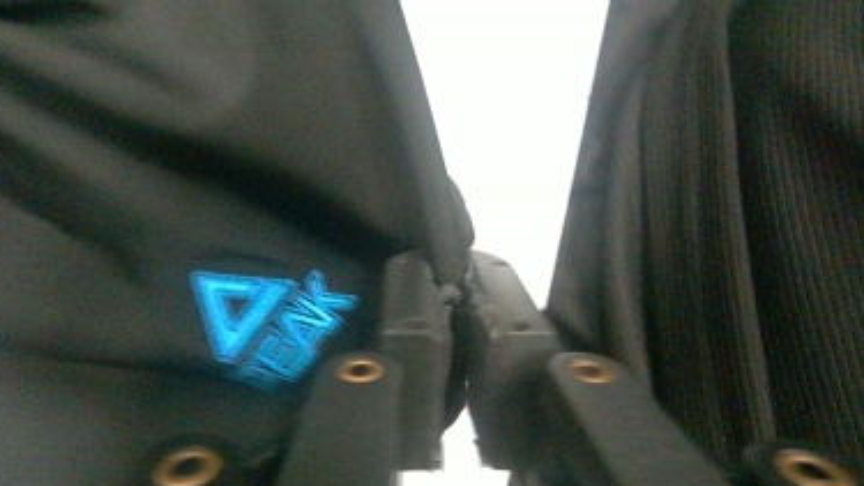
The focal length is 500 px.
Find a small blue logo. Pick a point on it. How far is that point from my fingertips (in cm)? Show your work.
Where the fingertips would meet: at (441, 309), depth ≈ 11.4 cm
Small blue logo: at (270, 321), depth ≈ 12.0 cm
Forward = object depth - fingertip depth = 12.0 - 11.4 = 0.6 cm
Right of the fingertips ≈ -4.0 cm
Down from the fingertips ≈ 0.3 cm
Distance = √(forward² + right² + down²) = √(0.6² + (-4.0)² + 0.3²) = 4.1 cm
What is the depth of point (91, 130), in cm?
12.3
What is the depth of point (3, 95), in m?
0.122
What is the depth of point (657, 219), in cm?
18.0
